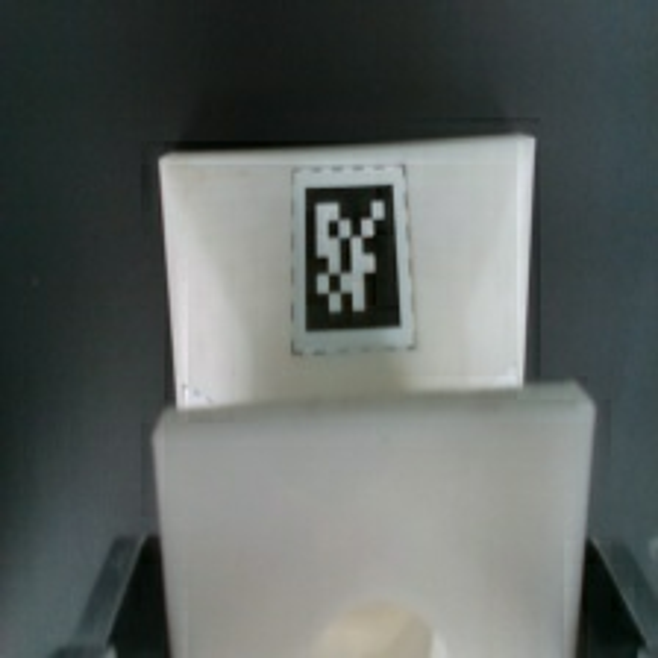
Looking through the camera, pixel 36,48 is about 4.4 inches away.
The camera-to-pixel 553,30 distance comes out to 4.5 inches.
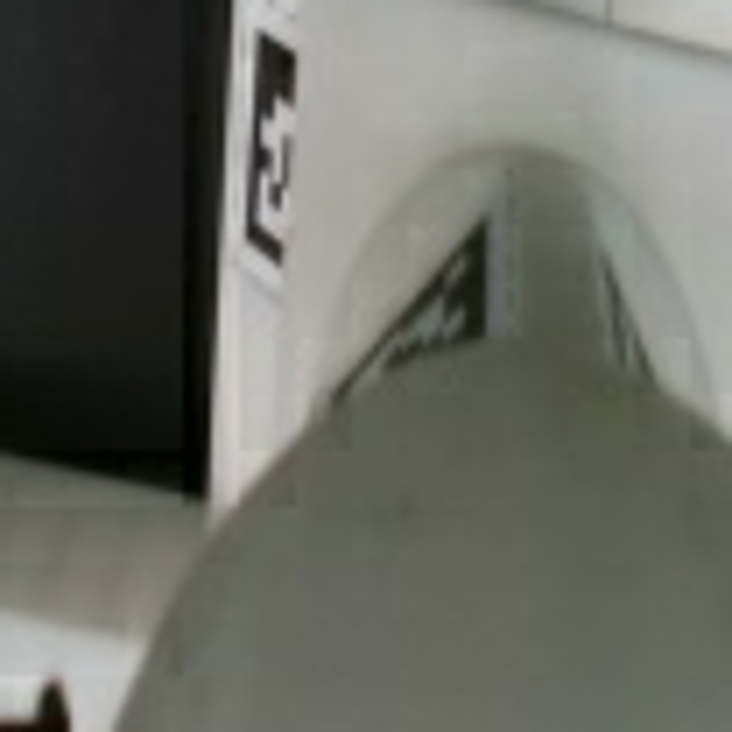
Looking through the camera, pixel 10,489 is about 7.8 inches away.
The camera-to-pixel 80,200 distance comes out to 7.6 inches.
